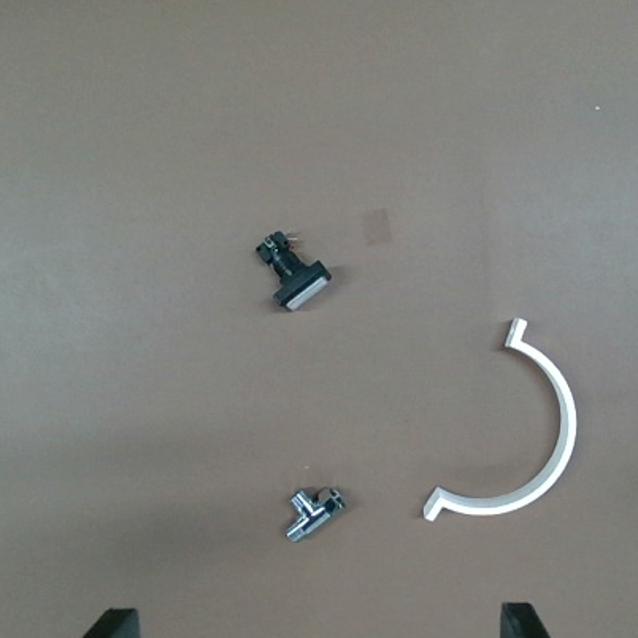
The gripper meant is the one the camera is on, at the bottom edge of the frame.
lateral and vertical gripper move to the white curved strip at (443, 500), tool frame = right: 8.2 cm; down: 7.2 cm
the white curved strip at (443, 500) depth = 54.9 cm
